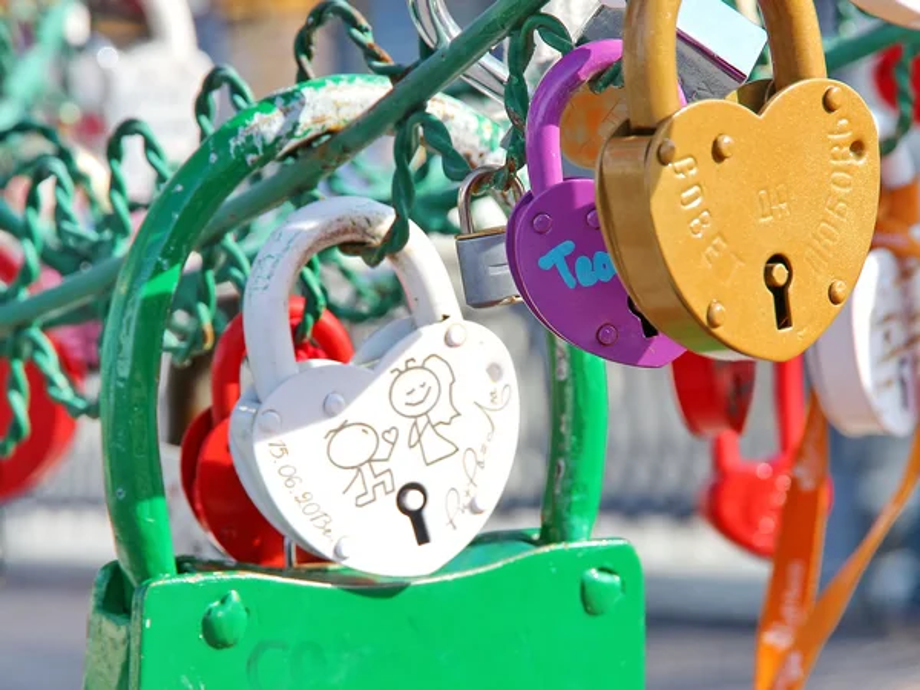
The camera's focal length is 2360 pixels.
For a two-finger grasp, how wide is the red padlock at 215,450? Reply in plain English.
To fit around the red padlock at 215,450, the fingers should spread 6.3 centimetres.
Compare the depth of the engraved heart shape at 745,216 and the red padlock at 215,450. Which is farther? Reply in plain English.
Comparing the red padlock at 215,450 and the engraved heart shape at 745,216, the more distant object is the red padlock.
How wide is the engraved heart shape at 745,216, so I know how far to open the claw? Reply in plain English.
To fit around the engraved heart shape at 745,216, the fingers should spread 7.6 centimetres.
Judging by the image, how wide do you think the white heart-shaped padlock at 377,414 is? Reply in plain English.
To grasp the white heart-shaped padlock at 377,414, the gripper must open about 9.4 centimetres.
